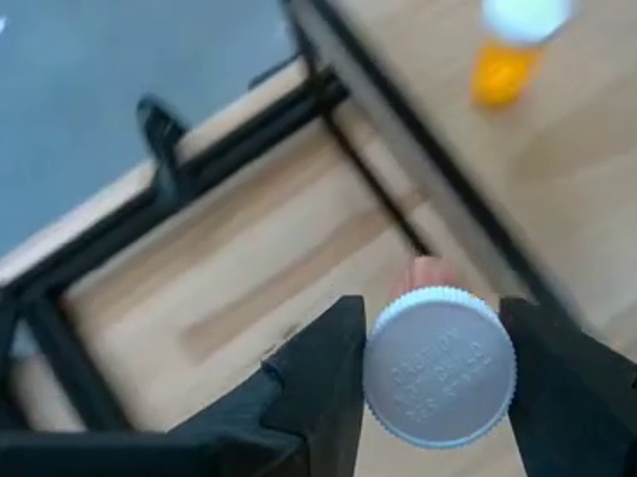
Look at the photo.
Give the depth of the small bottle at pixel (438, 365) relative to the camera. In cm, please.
Maybe 9.1cm.
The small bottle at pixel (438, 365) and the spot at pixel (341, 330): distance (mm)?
Straight line: 17mm.
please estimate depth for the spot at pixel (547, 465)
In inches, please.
3.1in, roughly.
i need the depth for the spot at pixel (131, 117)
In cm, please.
The camera is 138.0cm from the spot at pixel (131, 117).
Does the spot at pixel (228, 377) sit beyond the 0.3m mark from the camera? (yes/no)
Yes.
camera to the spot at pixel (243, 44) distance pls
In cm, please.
Approximately 136.8cm.
